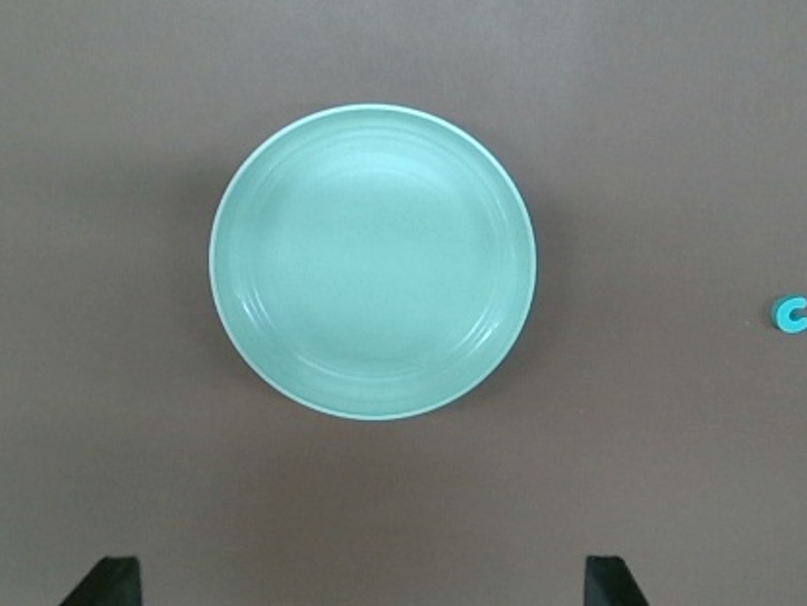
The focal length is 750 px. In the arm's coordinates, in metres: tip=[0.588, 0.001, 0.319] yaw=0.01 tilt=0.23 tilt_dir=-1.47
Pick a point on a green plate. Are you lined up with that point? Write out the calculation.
Green plate: at (374, 242)
Spot straight below the gripper: (384, 231)
Error right in the picture: about -0.006 m
Error up in the picture: about -0.007 m
Picture right, in the arm's axes = (cos(yaw), sin(yaw)) = (cos(0.01), sin(0.01)) = (1.000, 0.010)
Picture up, in the arm's axes = (-sin(yaw), cos(yaw)) = (-0.010, 1.000)
Move = error right * picture right + error up * picture up = -0.006 * (1.000, 0.010) + (-0.007) * (-0.010, 1.000) = (-0.006, -0.007) m
Goal = tip + move = (0.588, 0.001) + (-0.006, -0.007) = (0.582, -0.006) m
Length of the move = sqrt((-0.006)^2 + (-0.007)^2) = 0.009 m
Lined up (within 0.02 m)? 0.009 < 0.02, so yes
